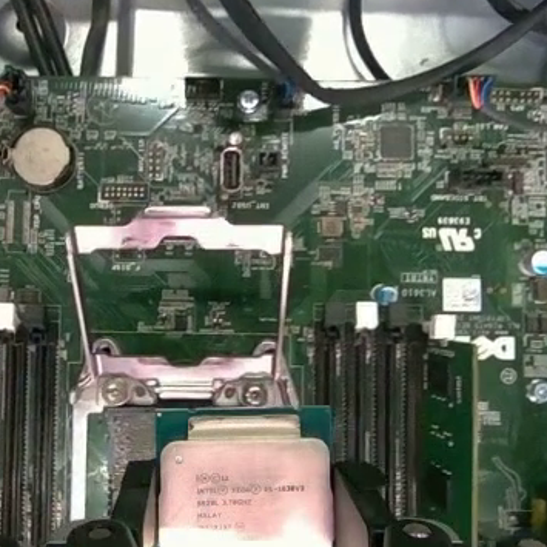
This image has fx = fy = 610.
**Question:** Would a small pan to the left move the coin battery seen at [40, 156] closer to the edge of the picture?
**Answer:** no

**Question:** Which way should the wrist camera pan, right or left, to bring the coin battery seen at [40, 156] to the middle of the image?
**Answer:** left

